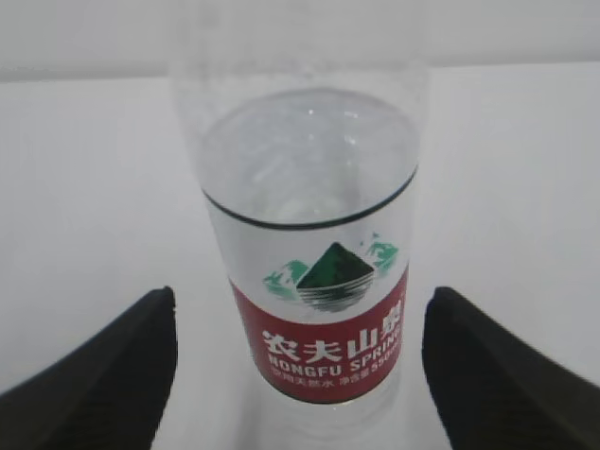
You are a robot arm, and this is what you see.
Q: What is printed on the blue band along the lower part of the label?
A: The band on the lower part of the label is red rather than blue, and it bears white Chinese and English lettering.
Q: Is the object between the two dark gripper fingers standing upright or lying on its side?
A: Standing upright
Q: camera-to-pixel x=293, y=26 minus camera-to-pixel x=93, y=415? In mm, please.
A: 327 millimetres
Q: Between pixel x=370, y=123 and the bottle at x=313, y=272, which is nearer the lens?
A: the bottle at x=313, y=272
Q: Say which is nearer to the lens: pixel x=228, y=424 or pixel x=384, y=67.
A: pixel x=228, y=424
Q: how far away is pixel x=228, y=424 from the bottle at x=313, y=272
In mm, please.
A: 116 millimetres
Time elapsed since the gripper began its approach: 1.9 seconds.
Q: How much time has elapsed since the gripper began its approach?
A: 1.9 seconds
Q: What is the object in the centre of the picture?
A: It is a clear plastic bottle of Nongfu Spring water.
